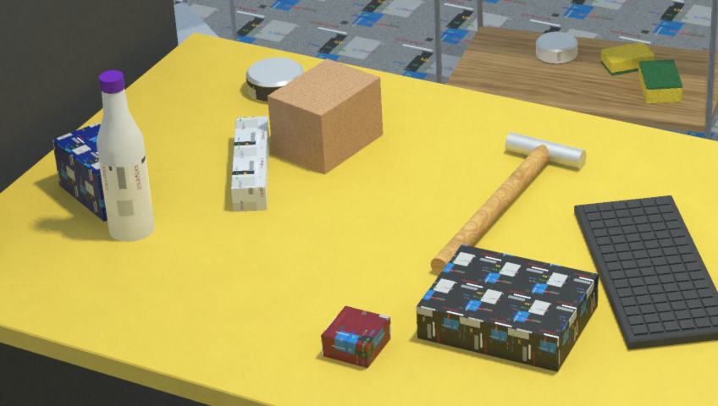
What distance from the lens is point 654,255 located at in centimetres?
239.0

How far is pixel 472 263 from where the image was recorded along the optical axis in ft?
7.674

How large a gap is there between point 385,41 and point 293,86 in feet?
7.024

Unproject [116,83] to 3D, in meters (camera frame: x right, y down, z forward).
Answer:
(-0.303, -0.150, 2.395)

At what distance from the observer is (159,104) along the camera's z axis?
2806 mm

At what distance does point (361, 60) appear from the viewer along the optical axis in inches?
184.33

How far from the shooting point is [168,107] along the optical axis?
279.6 centimetres

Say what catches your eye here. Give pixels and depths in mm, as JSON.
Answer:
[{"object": "box", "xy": [325, 115], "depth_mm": 2577}]

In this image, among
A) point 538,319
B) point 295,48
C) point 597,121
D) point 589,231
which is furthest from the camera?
point 295,48

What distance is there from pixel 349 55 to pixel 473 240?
2.307 meters

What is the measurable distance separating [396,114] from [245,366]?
0.607 m

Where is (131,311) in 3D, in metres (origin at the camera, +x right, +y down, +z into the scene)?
(-0.282, 0.135, 2.373)

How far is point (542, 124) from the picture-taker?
106.45 inches

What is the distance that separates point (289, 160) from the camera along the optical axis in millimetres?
2654

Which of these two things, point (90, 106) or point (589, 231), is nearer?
point (589, 231)

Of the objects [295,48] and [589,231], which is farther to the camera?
[295,48]

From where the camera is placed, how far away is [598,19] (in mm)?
4804

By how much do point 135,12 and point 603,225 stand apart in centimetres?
85.4
